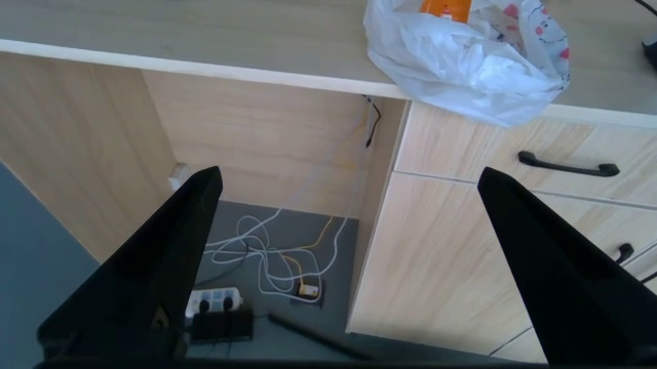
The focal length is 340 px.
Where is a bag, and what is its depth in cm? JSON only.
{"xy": [467, 46], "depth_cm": 32.1}
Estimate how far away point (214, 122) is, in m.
1.086
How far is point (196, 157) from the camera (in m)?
1.217
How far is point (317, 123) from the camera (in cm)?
102.9
